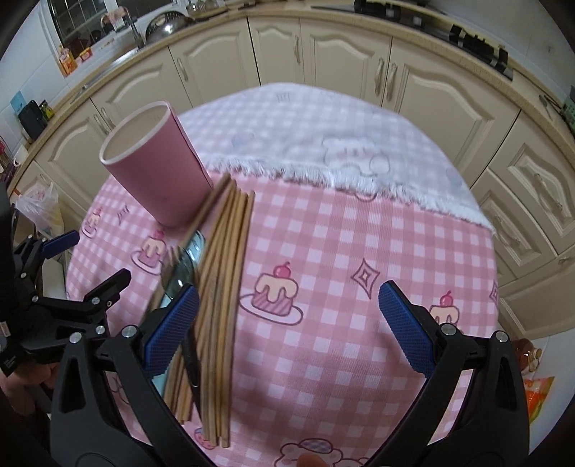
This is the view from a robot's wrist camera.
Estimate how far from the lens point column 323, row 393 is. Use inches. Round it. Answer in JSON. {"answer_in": 5}
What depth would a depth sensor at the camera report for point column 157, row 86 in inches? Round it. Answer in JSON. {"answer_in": 31}
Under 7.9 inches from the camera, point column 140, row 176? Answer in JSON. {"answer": true}
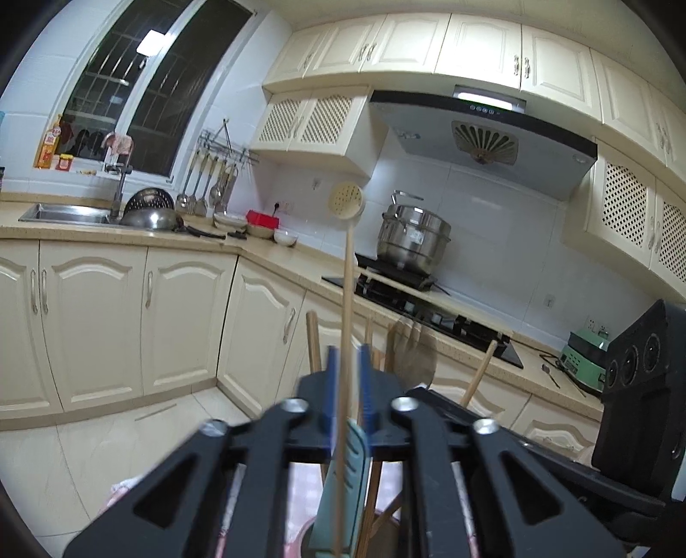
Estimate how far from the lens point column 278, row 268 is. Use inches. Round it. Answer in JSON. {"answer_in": 39}
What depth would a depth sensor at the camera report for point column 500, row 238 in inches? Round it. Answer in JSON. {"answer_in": 43}
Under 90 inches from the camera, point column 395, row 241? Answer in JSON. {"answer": true}
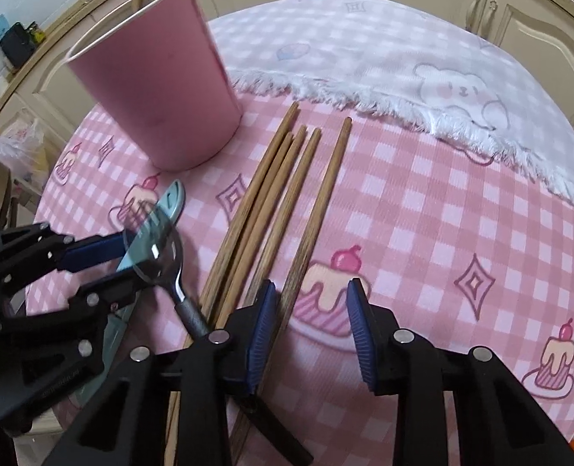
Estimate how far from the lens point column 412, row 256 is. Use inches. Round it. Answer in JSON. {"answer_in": 5}
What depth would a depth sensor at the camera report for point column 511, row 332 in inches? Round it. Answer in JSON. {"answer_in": 4}
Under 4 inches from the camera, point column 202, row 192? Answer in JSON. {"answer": false}
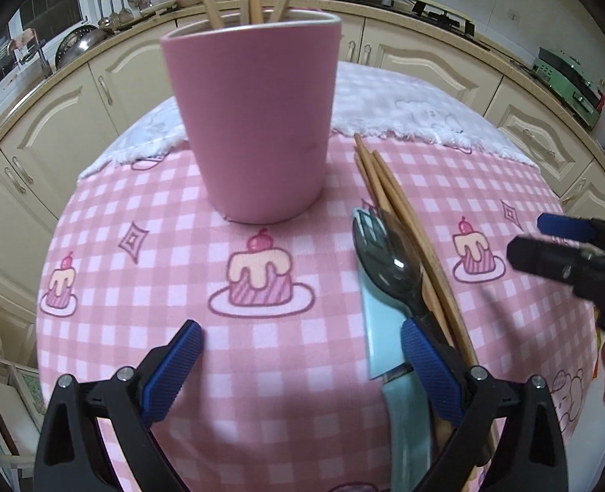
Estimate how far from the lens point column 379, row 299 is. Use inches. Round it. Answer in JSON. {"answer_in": 5}
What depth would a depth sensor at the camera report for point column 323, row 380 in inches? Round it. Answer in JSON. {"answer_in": 4}
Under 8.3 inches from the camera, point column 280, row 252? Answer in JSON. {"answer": true}
